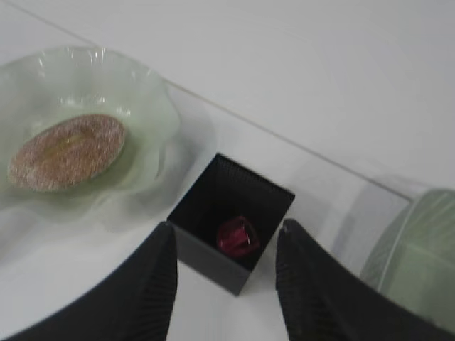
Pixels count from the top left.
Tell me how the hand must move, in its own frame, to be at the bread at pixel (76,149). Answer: 13.5 cm to the left; 5.6 cm down; 20.5 cm forward
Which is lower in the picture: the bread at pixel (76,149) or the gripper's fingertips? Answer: the gripper's fingertips
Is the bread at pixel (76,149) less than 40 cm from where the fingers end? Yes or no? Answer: yes
